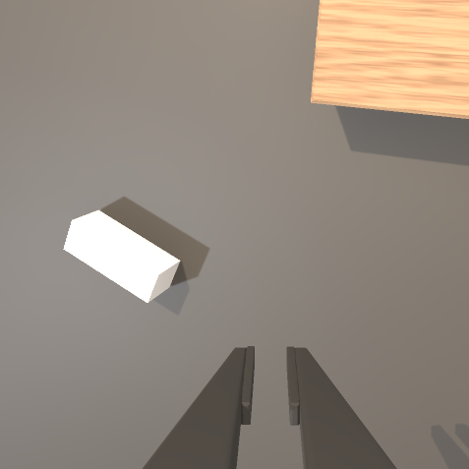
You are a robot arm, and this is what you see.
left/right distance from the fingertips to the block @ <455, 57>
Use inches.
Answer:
2.5 inches right
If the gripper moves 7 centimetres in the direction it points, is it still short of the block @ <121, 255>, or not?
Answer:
yes
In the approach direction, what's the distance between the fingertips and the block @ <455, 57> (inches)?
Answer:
3.0 inches
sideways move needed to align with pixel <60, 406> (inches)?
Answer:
5.7 inches left
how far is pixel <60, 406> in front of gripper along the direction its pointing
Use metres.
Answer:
0.211 metres
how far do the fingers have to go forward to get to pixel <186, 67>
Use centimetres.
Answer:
15.3 centimetres
